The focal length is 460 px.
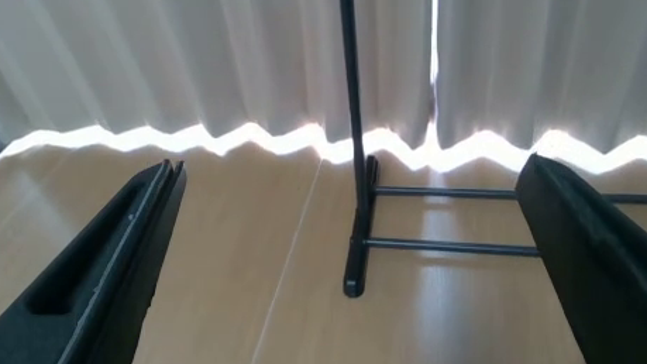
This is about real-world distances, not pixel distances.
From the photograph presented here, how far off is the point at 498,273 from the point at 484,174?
0.284m

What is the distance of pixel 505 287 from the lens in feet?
2.929

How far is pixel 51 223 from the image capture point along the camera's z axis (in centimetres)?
122.3

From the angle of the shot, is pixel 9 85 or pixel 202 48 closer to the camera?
pixel 202 48

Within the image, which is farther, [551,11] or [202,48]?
[202,48]

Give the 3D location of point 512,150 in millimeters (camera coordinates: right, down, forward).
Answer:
(461, -77, 1139)

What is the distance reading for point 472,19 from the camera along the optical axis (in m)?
0.963

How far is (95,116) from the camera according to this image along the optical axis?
4.657ft

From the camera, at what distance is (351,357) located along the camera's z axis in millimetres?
833

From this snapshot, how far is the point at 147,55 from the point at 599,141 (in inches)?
44.79

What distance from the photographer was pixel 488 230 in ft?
3.267

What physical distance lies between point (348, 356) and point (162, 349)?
37.3 cm

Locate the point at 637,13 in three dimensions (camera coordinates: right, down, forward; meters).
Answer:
(0.587, -0.315, 0.876)

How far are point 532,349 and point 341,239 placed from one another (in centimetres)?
42.9

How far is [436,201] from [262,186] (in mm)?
429

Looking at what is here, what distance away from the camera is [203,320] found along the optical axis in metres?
0.934

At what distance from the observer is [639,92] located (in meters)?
0.984

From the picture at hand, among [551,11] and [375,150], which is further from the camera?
[375,150]

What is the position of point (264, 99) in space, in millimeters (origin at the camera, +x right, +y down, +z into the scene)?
(-157, -218, 1232)

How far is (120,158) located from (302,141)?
561 mm

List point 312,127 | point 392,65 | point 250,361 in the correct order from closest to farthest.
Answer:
point 250,361 → point 392,65 → point 312,127

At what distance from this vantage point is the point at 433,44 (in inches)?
39.88

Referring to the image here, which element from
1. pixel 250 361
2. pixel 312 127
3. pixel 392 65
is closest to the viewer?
pixel 250 361
